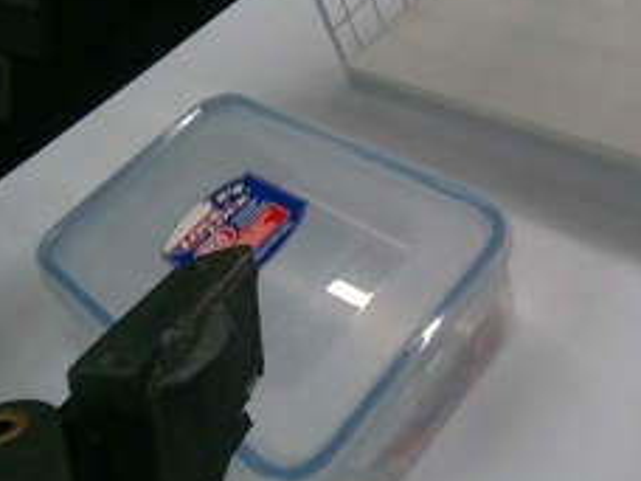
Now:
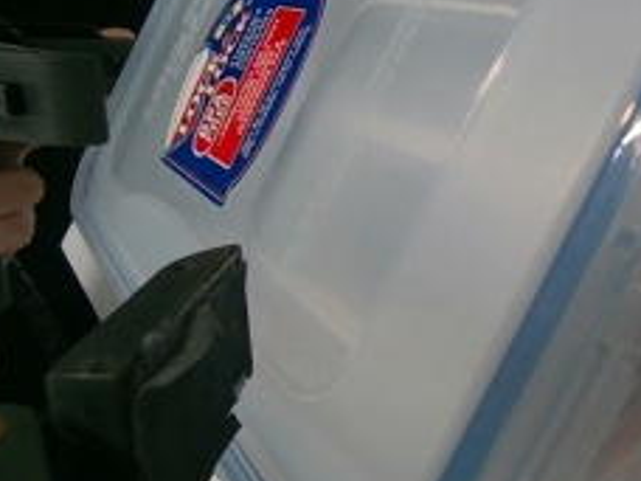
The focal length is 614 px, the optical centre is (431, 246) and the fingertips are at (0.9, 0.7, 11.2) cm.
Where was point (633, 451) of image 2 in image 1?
[397, 461]
